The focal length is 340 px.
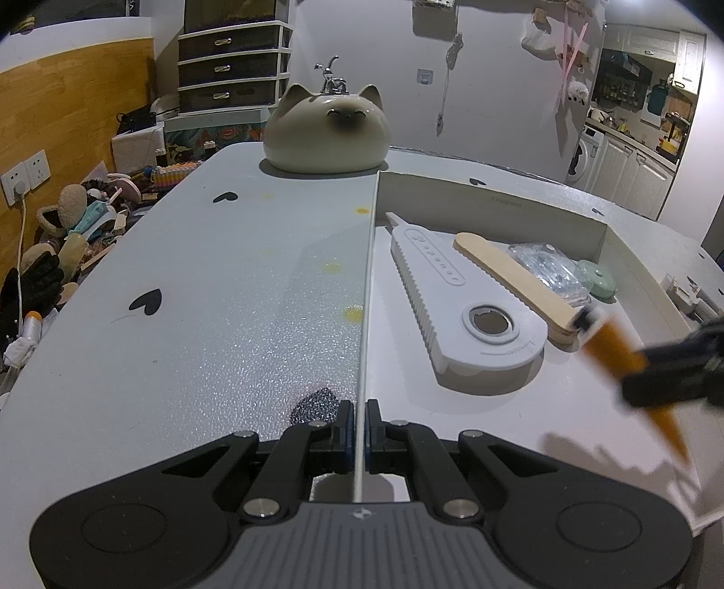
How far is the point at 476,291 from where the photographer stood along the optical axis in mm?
226

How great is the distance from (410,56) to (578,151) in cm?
233.6

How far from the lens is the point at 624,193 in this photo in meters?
1.796

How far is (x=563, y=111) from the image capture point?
3.043 ft

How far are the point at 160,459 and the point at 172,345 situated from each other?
0.258 feet

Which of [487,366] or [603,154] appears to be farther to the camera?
[603,154]

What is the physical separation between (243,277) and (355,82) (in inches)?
43.01

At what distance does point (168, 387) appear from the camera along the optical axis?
17.1 cm

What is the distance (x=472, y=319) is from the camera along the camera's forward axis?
0.674ft

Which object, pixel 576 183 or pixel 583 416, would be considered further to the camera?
pixel 576 183

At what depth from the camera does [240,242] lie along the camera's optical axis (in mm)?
280

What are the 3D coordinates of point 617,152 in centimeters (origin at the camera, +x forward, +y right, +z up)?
(178.8, 200.1, 138.7)

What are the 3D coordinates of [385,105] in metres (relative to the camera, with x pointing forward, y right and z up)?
(1.014, 0.086, 0.802)

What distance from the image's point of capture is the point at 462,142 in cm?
108.6

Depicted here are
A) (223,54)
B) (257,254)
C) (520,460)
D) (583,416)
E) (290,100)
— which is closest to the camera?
(520,460)

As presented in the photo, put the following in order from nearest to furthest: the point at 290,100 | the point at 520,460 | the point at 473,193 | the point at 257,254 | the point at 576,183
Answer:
1. the point at 520,460
2. the point at 257,254
3. the point at 473,193
4. the point at 290,100
5. the point at 576,183

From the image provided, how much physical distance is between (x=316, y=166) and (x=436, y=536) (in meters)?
0.429

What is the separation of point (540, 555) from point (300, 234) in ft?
0.972

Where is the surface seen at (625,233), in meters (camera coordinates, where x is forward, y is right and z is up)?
(0.440, 0.464, 0.170)

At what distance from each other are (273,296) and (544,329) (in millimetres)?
190

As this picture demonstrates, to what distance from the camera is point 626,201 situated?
70.20 inches

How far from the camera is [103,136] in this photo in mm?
711
